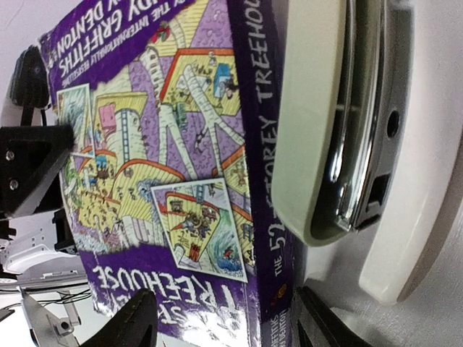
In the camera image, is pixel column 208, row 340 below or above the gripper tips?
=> below
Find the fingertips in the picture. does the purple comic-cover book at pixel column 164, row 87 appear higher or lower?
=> higher
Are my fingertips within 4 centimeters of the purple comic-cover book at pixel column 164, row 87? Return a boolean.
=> false
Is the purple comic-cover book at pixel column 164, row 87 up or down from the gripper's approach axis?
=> up
